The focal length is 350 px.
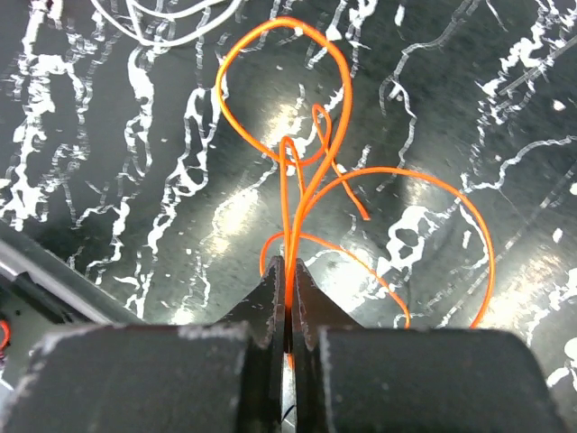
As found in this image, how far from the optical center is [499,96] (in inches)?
7.89

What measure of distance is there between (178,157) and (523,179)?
22.7 centimetres

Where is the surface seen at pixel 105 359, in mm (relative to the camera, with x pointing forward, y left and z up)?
(32, 17, -13)

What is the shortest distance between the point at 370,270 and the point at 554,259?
11.0 centimetres

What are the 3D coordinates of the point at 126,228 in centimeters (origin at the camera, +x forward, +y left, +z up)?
(28.5, 13.4, -0.7)

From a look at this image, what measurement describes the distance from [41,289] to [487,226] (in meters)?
0.376

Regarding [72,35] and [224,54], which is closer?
[224,54]

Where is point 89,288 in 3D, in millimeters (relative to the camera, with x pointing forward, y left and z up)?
(311, 180, -60)

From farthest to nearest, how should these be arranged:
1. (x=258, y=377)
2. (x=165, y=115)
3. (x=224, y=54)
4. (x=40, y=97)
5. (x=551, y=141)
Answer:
1. (x=40, y=97)
2. (x=165, y=115)
3. (x=224, y=54)
4. (x=551, y=141)
5. (x=258, y=377)

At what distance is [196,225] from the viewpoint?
0.268 m

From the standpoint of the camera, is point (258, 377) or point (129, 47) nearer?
point (258, 377)

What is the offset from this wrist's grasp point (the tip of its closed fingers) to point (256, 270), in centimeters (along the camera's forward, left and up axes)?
(11.4, 2.5, -1.8)

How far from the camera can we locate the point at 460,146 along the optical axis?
21.1cm

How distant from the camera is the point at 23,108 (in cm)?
28.5

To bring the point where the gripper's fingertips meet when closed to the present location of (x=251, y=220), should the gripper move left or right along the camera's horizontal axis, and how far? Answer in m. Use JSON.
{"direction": "left", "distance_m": 0.027}

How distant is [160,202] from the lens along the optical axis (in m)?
0.272

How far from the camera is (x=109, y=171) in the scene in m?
0.278

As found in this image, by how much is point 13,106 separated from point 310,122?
0.251 meters

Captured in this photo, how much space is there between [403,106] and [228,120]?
0.116 meters

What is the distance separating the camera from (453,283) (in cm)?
22.9

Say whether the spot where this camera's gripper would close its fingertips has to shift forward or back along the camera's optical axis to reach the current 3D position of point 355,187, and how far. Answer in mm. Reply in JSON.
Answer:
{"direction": "forward", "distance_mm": 83}

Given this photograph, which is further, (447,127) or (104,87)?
(104,87)

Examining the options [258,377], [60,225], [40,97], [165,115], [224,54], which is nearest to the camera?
[258,377]

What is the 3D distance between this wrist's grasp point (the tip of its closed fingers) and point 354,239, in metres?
0.101

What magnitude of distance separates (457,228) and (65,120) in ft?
0.992

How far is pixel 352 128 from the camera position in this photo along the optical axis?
22.5cm

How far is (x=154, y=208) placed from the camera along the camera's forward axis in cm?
27.4
